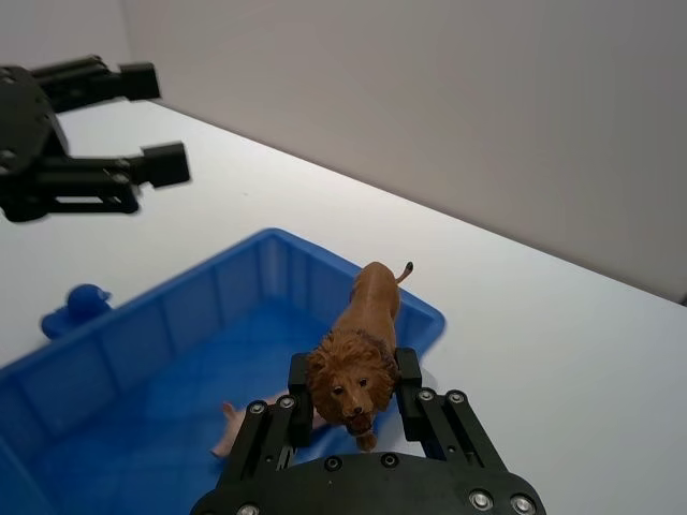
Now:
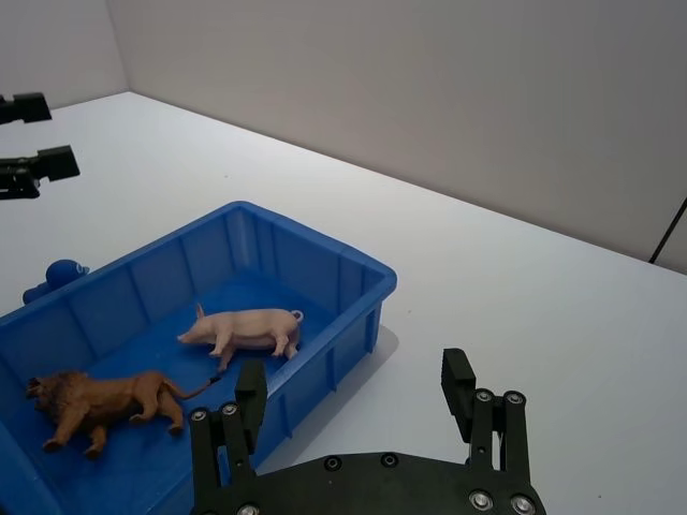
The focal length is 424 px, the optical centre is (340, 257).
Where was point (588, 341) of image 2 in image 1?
[631, 389]
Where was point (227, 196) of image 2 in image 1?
[249, 217]
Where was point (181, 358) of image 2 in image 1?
[211, 397]
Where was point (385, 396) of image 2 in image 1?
hidden
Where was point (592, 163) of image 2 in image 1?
[628, 202]
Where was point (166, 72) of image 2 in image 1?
[182, 82]
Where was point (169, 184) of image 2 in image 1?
[187, 200]
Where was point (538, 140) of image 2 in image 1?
[573, 175]
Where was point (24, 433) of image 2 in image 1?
[45, 480]
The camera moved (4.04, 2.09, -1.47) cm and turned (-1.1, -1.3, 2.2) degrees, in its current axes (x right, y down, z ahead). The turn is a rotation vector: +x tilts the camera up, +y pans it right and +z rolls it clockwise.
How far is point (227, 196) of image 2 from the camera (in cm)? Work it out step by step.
Match in image 1: (249, 217)
Lens distortion: small
Without the rotation = (249, 217) rotated by (1.1, 1.3, -2.2) degrees = (257, 212)
Parallax in x = 257 - 227 = 30 px
Pixels from centre = 257 - 340 = -83 px
Depth = (focal length × move right - pixels from centre × move ahead) / parallax = (424 × 4.04 - (-83) × (-1.47)) / 30 = (1712.96 - 122.01) / 30 = 1590.95 / 30 = 53.0 cm
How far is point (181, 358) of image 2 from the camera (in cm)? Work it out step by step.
Match in image 1: (211, 397)
Lens distortion: small
Without the rotation = (211, 397) rotated by (1.1, 1.3, -2.2) degrees = (227, 392)
Parallax in x = 227 - 181 = 46 px
Pixels from centre = 227 - 340 = -113 px
Depth = (focal length × move right - pixels from centre × move ahead) / parallax = (424 × 4.04 - (-113) × (-1.47)) / 46 = (1712.96 - 166.11) / 46 = 1546.85 / 46 = 33.6 cm
